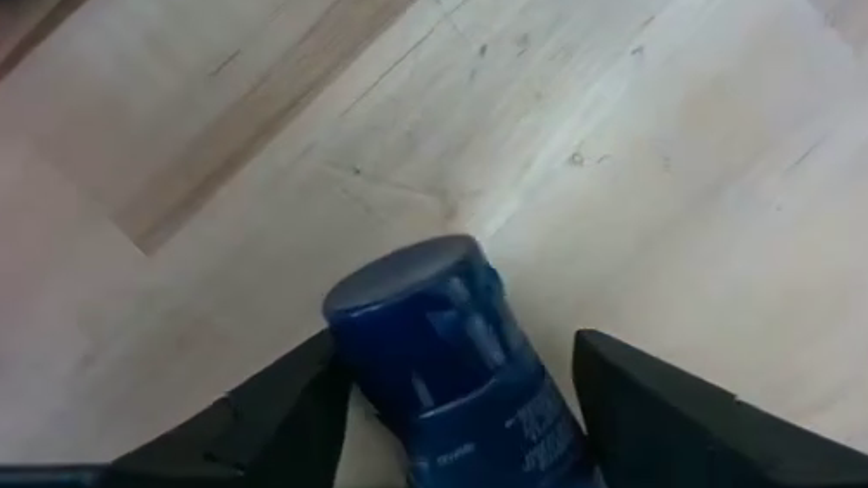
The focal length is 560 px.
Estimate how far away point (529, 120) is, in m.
0.110
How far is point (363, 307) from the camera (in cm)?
8.4
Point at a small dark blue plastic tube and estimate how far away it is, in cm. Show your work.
Position in the image: (462, 388)
Edge pixels: (409, 459), (554, 383)
Size in the image = sqrt((554 - 409)^2 + (459 - 383)^2) = 164 px
Physical size ≈ 2.7 cm
Distance from the camera = focal length * physical size / size in the image = 560 * 2.7 / 164 = 9.2 cm
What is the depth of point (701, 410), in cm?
7.1
